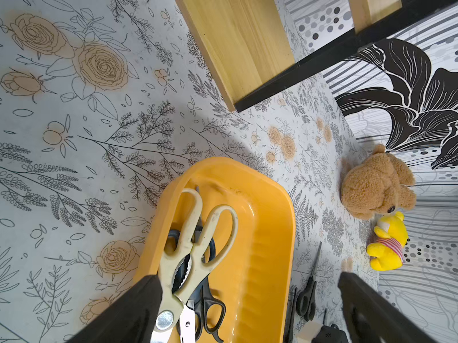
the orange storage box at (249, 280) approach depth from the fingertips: 11 centimeters
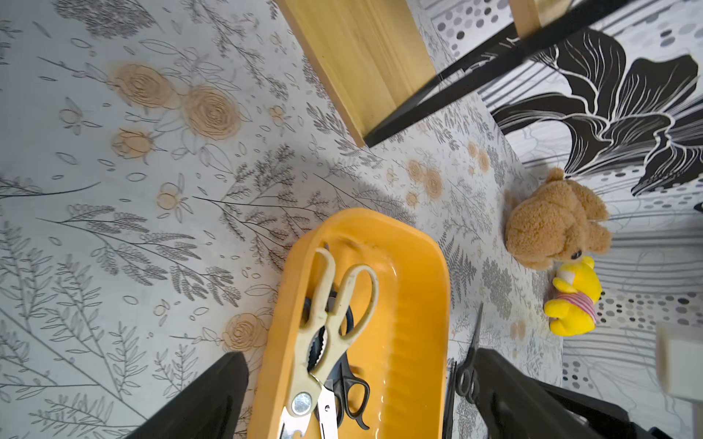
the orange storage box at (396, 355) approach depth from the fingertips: 11 centimeters
